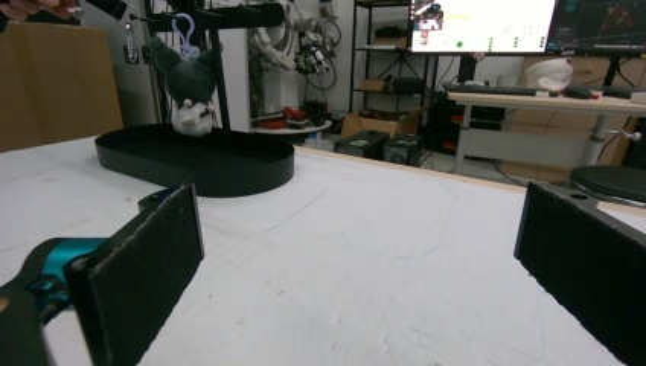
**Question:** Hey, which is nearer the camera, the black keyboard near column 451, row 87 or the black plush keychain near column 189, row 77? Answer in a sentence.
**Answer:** Comparing the black keyboard near column 451, row 87 with the black plush keychain near column 189, row 77, the nearer to the camera is the black plush keychain.

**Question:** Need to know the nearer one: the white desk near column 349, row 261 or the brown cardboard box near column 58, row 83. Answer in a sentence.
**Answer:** Of the white desk near column 349, row 261 and the brown cardboard box near column 58, row 83, nearest the camera position is the white desk.

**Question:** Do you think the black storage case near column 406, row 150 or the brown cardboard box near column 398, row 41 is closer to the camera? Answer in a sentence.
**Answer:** For the black storage case near column 406, row 150 versus the brown cardboard box near column 398, row 41, closer to the camera is the black storage case.

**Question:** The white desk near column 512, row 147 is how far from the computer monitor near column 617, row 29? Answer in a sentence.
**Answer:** The vector from the computer monitor near column 617, row 29 to the white desk near column 512, row 147 has a length of 60.0 centimeters.

